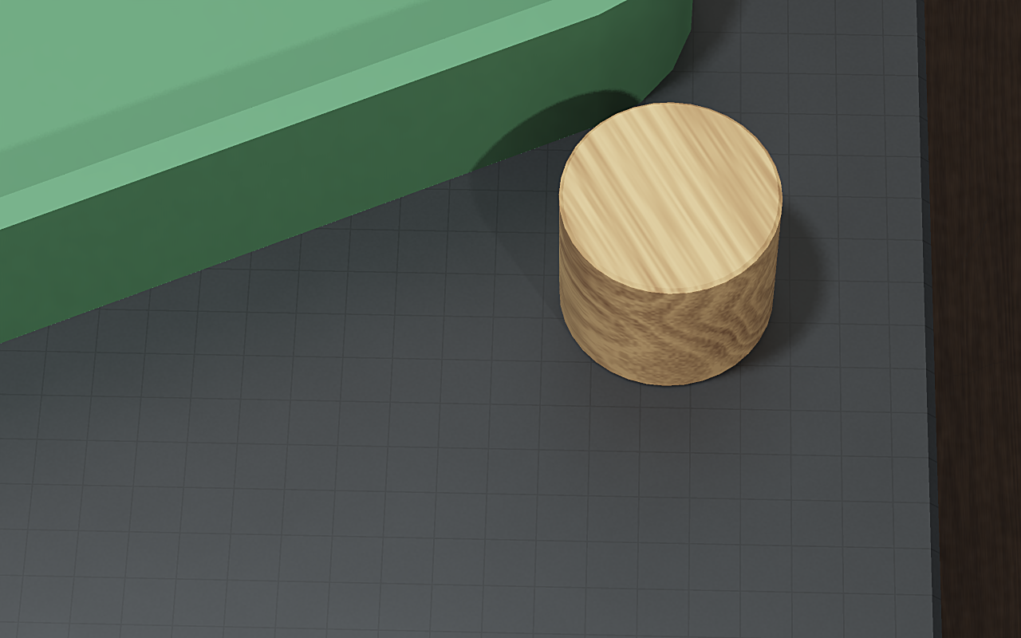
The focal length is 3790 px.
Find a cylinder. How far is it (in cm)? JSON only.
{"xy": [668, 242], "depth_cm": 77.3}
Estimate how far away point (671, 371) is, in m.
0.797
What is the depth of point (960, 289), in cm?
159.4
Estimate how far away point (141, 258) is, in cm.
80.5
